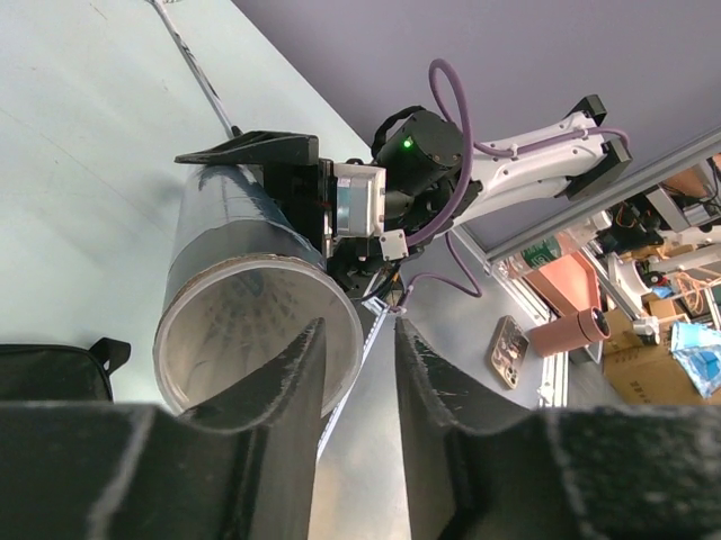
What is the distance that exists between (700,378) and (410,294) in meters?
2.495

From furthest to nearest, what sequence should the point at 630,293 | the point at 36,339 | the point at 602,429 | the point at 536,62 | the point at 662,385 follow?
the point at 662,385, the point at 630,293, the point at 536,62, the point at 36,339, the point at 602,429

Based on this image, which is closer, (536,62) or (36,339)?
(36,339)

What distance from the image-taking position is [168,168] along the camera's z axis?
51.3 centimetres

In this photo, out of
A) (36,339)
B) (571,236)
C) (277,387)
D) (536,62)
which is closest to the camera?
(277,387)

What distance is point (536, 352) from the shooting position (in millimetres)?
885

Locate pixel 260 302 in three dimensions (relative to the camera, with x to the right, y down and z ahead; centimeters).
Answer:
(-4.1, 1.1, 17.4)

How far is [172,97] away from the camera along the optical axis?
0.562 metres

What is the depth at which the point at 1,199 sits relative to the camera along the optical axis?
39.0 cm

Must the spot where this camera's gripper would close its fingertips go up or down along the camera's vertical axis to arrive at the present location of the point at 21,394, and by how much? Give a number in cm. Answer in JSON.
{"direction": "down", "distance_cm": 7.6}

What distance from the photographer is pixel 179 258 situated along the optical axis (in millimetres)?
187

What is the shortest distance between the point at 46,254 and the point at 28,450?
45.0 cm

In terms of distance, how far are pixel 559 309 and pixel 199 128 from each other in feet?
2.815

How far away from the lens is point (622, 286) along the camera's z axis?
4.276 ft

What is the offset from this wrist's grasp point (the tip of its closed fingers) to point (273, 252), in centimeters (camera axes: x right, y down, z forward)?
(-3.0, -2.5, 0.6)

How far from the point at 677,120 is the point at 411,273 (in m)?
0.473

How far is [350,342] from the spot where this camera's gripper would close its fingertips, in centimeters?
1.5

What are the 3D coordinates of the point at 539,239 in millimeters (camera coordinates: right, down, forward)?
(339, -67, 852)

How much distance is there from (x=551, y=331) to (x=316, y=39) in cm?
70.6

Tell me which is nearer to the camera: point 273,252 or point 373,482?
point 273,252

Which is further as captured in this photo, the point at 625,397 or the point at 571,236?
the point at 625,397

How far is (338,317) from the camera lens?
0.531 feet

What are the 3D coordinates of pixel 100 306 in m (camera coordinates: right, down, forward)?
(-0.246, 0.031, 0.408)

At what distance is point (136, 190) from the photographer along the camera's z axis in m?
0.477

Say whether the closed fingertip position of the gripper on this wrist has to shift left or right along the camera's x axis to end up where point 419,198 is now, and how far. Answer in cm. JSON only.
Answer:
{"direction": "right", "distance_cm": 5.7}

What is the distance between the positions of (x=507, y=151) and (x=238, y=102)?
0.388 meters

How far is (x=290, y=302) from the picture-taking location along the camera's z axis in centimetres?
17.0
